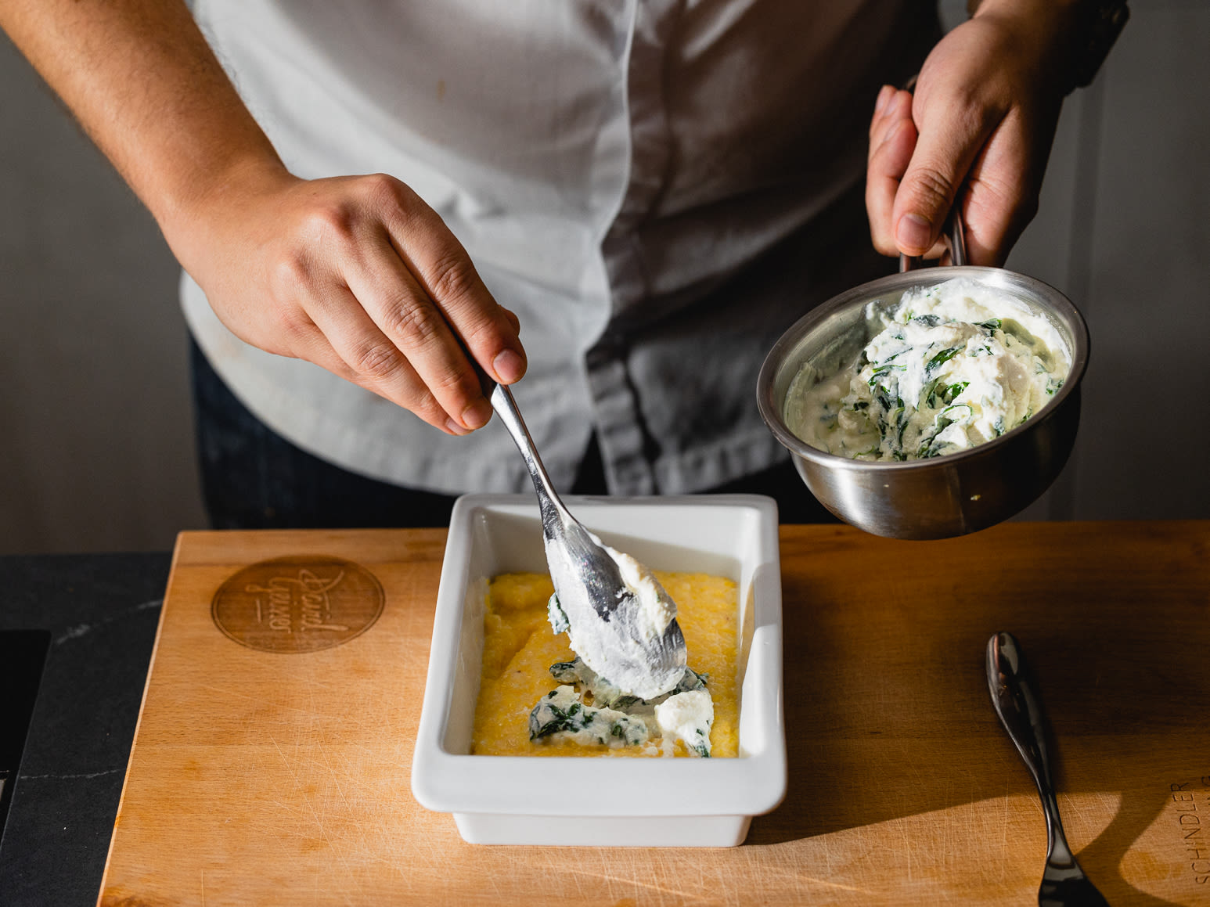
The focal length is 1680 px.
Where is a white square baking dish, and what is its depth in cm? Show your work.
Pixel: (604, 782)
Opposite edges: (466, 840), (767, 498)
Size in the image = sqrt((767 - 466)**2 + (840 - 498)**2) = 456 px
Real size ~ 19.3 cm
Distance = focal length * real size / size in the image = 1680 * 19.3 / 456 = 71.1 cm
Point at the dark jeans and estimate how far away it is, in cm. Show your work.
Pixel: (365, 502)
Opposite edges: (199, 458), (833, 516)
Size in the image = sqrt((833 - 199)**2 + (516 - 458)**2) = 637 px
Real size ~ 37.8 cm
Distance = focal length * real size / size in the image = 1680 * 37.8 / 637 = 99.7 cm
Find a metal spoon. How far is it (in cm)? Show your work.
Pixel: (595, 585)
Opposite edges: (484, 387), (653, 696)
Size in the image = sqrt((653 - 484)**2 + (696 - 387)**2) = 352 px
Real size ~ 15.5 cm
Distance = focal length * real size / size in the image = 1680 * 15.5 / 352 = 74.0 cm
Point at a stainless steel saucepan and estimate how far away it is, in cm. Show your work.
Pixel: (945, 476)
Opposite edges: (757, 398), (1074, 432)
Size in the image = sqrt((1074 - 757)**2 + (432 - 398)**2) = 319 px
Real size ~ 13.4 cm
Distance = focal length * real size / size in the image = 1680 * 13.4 / 319 = 70.6 cm
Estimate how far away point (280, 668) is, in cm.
80.7
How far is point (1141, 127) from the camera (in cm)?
136.3
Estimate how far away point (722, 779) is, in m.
0.681
